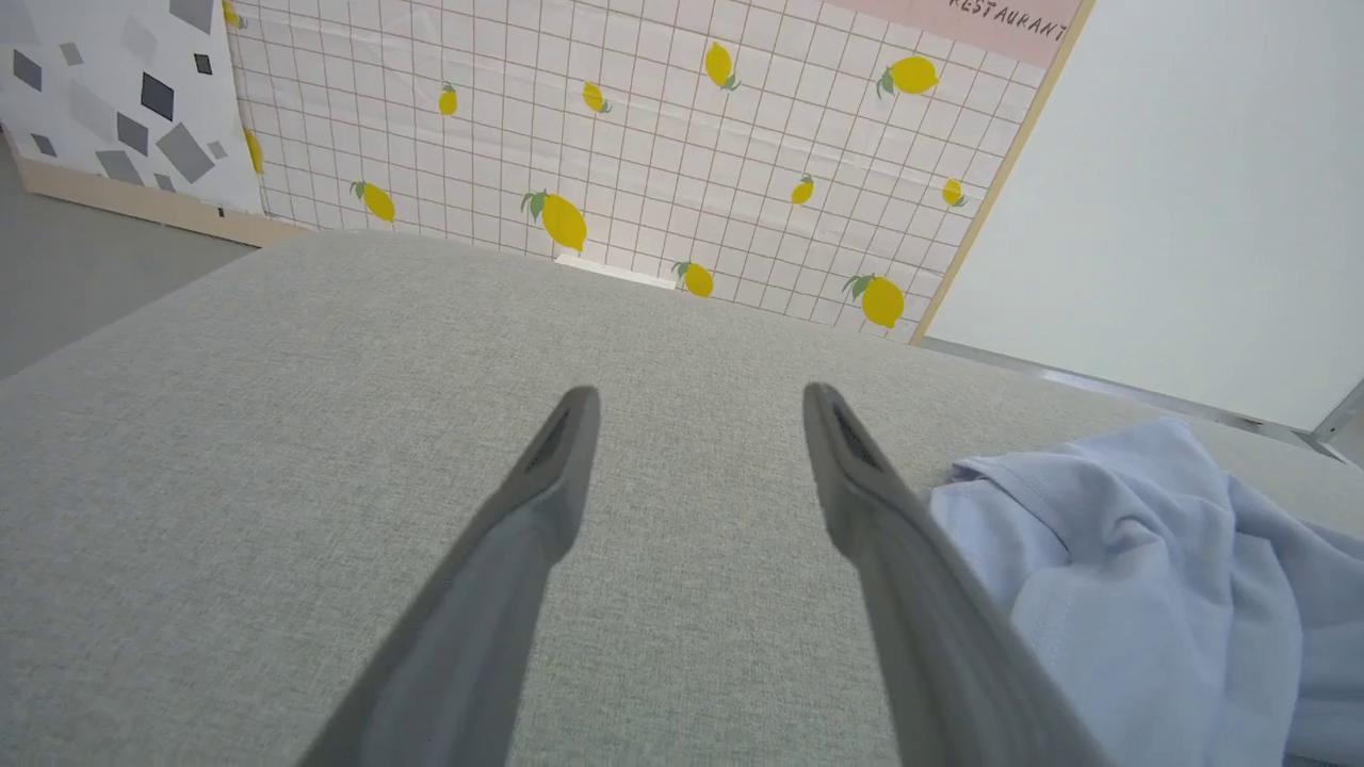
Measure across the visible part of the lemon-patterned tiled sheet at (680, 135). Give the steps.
Actual span ≈ 126.3 cm
Edges: (233, 49), (984, 195)
Span in the image = √((984 - 233)² + (195 - 49)²) = 765 px
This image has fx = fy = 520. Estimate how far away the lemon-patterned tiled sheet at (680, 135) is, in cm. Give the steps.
Depth = focal length × actual span / span in the image = 520 × 126.3 / 765 = 85.9 cm
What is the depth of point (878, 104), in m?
0.786
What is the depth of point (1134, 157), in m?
0.930
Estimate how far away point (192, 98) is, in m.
0.871
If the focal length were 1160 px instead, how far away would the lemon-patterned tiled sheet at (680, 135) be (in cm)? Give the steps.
Depth = focal length × actual span / span in the image = 1160 × 126.3 / 765 = 191.5 cm
